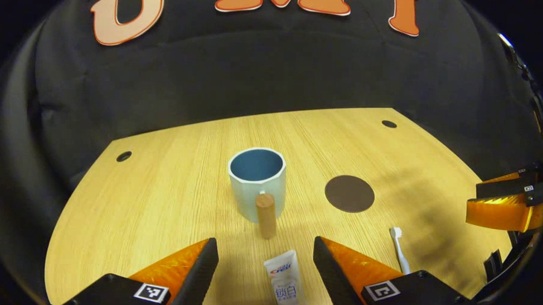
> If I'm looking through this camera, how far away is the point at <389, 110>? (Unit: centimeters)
56.8
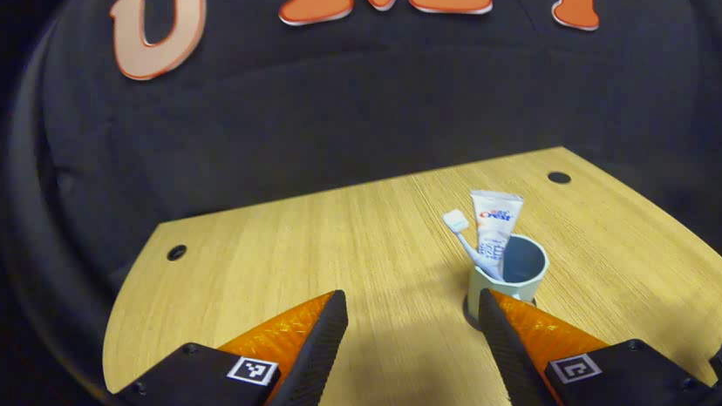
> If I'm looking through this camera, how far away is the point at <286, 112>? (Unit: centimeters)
42.7
